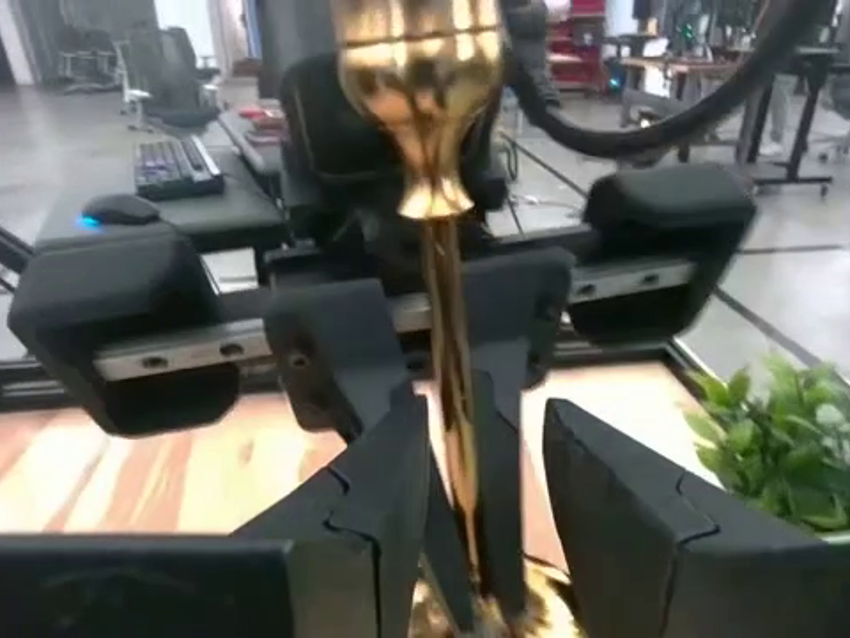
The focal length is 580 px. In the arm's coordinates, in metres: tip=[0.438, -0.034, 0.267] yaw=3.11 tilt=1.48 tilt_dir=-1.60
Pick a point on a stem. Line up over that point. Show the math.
Stem: pixel (448, 408)
Spot straight below the gripper: (489, 419)
Error right in the picture ≈ -0.007 m
Error up in the picture ≈ 0.010 m
Picture right, in the arm's axes = (cos(yaw), sin(yaw)) = (cos(3.11), sin(3.11)) = (-1.000, 0.032)
Picture up, in the arm's axes = (-sin(yaw), cos(yaw)) = (-0.032, -1.000)
Move = error right × picture right + error up × picture up = -0.007 × (-1.000, 0.032) + 0.010 × (-0.032, -1.000) = (0.007, -0.010) m
Target = tip + move = (0.438, -0.034) + (0.007, -0.010) = (0.445, -0.044) m
Distance to move = √(0.007² + (-0.010)²) = 0.012 m
Lined up before moving (within 0.02 m)? 0.012 < 0.02, so yes
